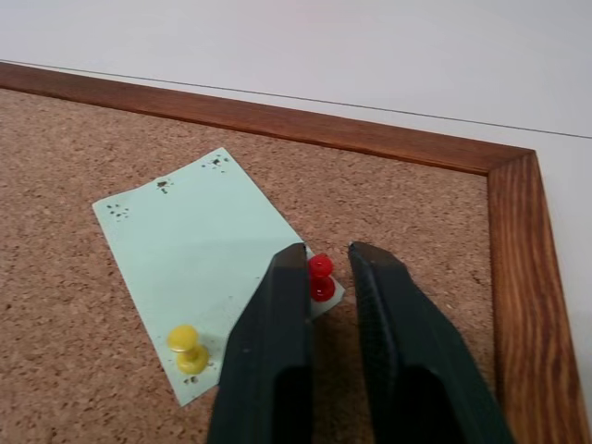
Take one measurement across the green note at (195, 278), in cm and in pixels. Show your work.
Real span ≈ 5.1 cm
Edge pixels: (135, 306), (296, 234)
Span in the image = √((296 − 135)² + (306 − 234)²) = 176 px
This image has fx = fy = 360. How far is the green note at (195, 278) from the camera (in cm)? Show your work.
Depth = focal length × real span / span in the image = 360 × 5.1 / 176 = 10.4 cm
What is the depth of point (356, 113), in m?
0.177
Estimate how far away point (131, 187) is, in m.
0.129
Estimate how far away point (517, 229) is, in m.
0.112
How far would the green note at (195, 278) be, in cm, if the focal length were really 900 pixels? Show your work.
Depth = focal length × real span / span in the image = 900 × 5.1 / 176 = 26.1 cm
